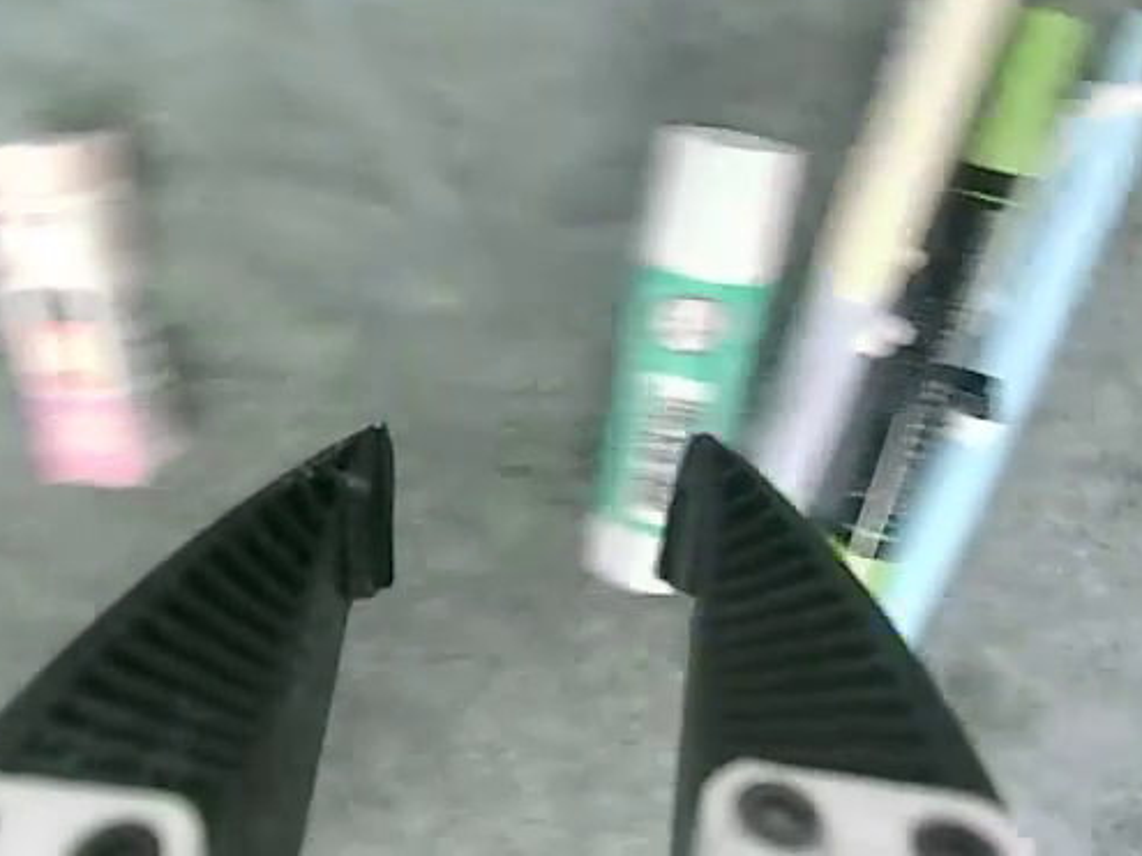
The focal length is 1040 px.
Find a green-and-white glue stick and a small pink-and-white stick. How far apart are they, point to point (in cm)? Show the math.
Green-and-white glue stick: at (693, 347), depth ≈ 17.9 cm
Small pink-and-white stick: at (68, 314), depth ≈ 16.9 cm
Difference in the image plane ≈ 10.4 cm
Depth difference = 17.9 − 16.9 = 1.0 cm
Distance = √(difference in the image plane² + depth difference²) = √(10.4² + 1.0²) = 10.4 cm
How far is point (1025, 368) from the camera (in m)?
0.19
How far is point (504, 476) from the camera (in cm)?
20.1
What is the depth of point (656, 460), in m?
0.19
